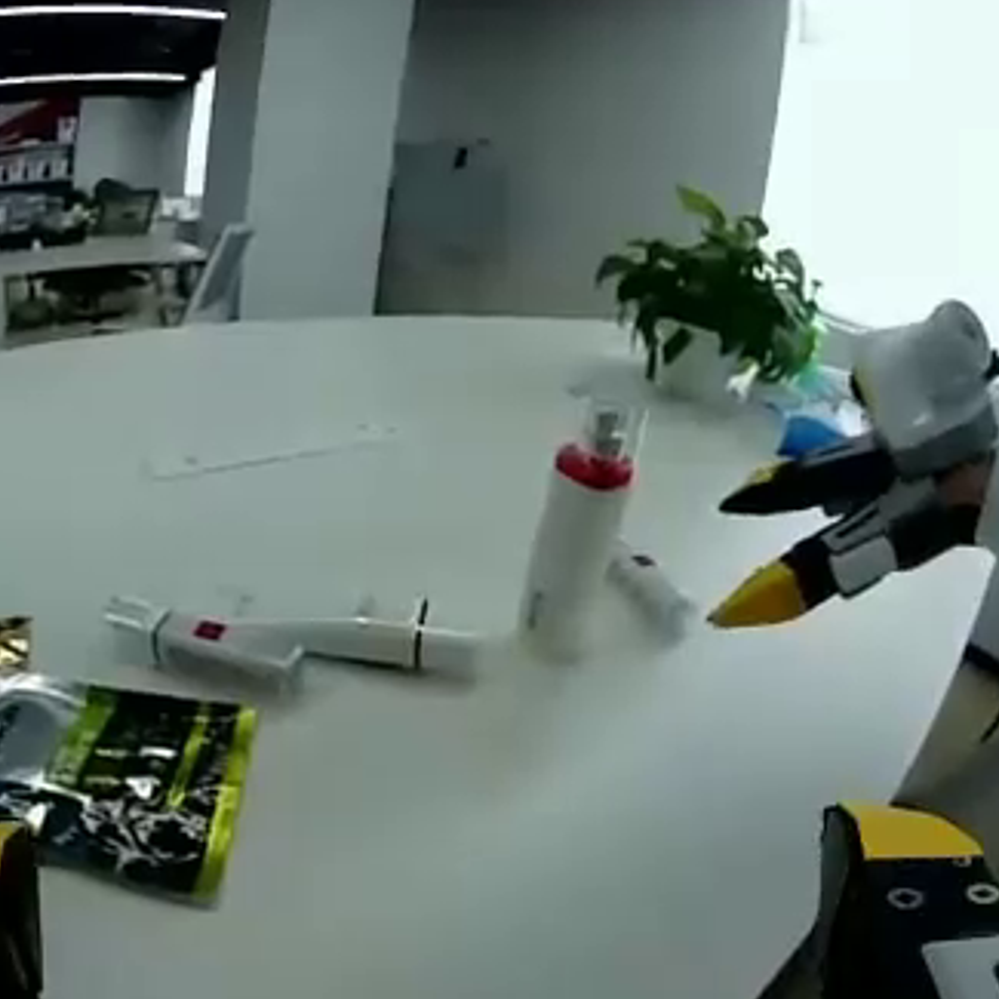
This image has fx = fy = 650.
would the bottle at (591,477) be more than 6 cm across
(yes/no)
no
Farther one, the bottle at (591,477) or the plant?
the plant
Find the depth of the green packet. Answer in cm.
about 26.7 cm
